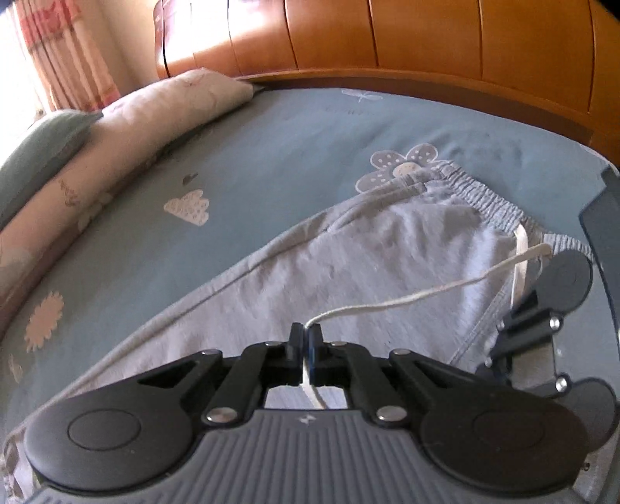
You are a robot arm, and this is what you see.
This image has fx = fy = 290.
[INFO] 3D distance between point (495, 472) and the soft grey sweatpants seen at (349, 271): 28 cm.
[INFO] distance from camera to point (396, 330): 26 cm.
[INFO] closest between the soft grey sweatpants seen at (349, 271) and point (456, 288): Point (456, 288).
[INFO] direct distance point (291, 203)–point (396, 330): 23 cm.
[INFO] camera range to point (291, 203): 41 cm.
